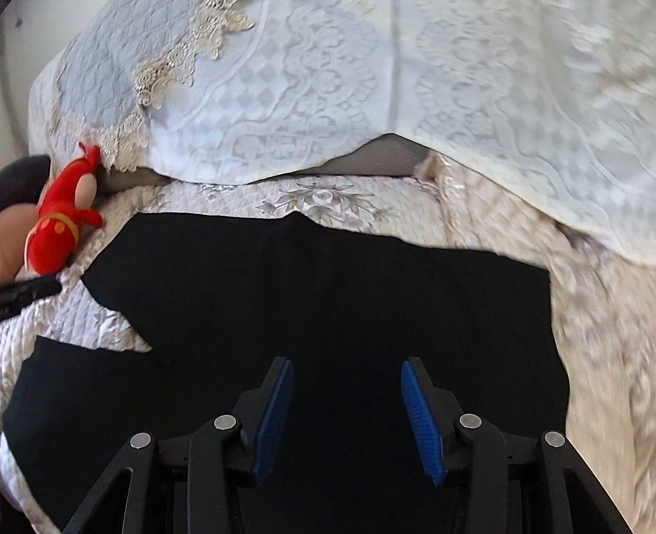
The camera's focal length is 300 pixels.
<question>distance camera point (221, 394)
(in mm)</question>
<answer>177 millimeters</answer>
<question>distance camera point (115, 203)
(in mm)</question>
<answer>496 millimeters</answer>
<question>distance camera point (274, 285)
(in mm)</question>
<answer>243 millimeters</answer>
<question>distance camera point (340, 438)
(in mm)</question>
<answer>147 millimeters</answer>
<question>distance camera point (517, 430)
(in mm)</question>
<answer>125 millimeters</answer>
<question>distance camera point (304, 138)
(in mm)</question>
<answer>370 millimeters</answer>
